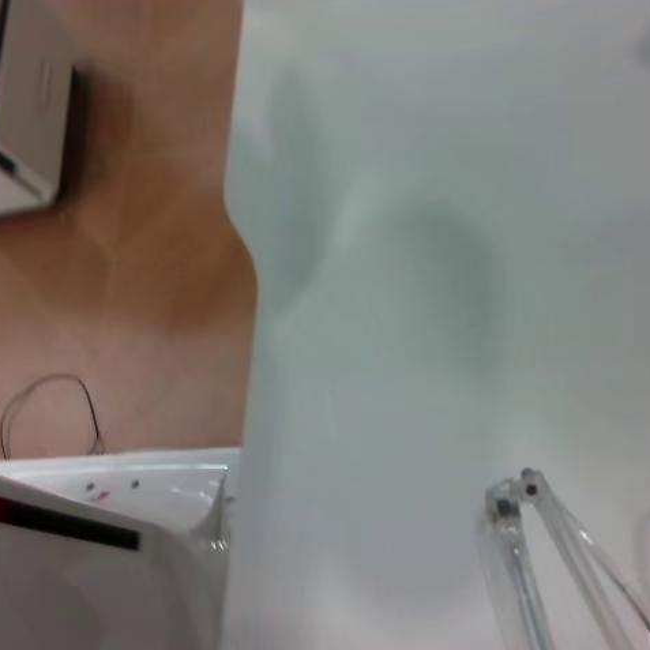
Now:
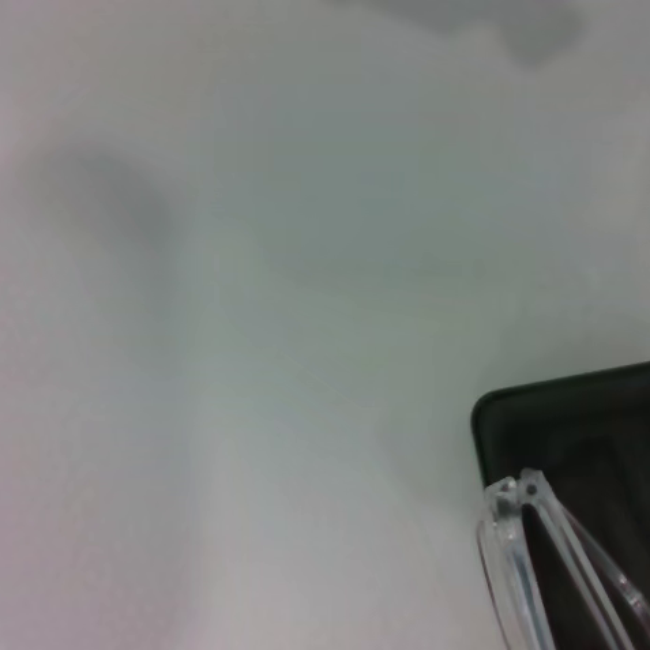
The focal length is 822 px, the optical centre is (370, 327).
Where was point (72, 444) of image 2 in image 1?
[409, 417]
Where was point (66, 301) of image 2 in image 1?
[410, 313]
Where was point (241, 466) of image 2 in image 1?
[540, 449]
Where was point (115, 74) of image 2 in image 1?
[458, 151]
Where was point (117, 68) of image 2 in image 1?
[460, 147]
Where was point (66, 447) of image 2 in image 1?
[404, 418]
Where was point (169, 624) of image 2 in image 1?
[477, 560]
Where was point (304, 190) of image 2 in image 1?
[602, 244]
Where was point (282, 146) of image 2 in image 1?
[586, 211]
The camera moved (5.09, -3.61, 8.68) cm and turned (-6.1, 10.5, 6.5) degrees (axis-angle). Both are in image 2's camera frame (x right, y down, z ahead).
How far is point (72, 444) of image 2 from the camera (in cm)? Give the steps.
Match in image 1: (409, 417)
Lens distortion: small
Corrected for the turn = (409, 417) rotated by (6.1, -10.5, -6.5) degrees = (263, 333)
Disparity in x = 263 - 72 = 191 px
Pixels from centre = 263 - 370 = -107 px
Depth = (focal length * move right - pixels from centre * move ahead) / disparity = (822 * 5.09 - (-107) * 8.68) / 191 = (4183.98 - (-928.76)) / 191 = 5112.74 / 191 = 26.8 cm
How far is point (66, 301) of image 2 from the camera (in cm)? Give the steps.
Match in image 1: (410, 313)
Lens distortion: small
Corrected for the turn = (410, 313) rotated by (6.1, -10.5, -6.5) degrees = (252, 229)
Disparity in x = 252 - 66 = 186 px
Pixels from centre = 252 - 370 = -118 px
Depth = (focal length * move right - pixels from centre * move ahead) / disparity = (822 * 5.09 - (-118) * 8.68) / 186 = (4183.98 - (-1024.24)) / 186 = 5208.22 / 186 = 28.0 cm
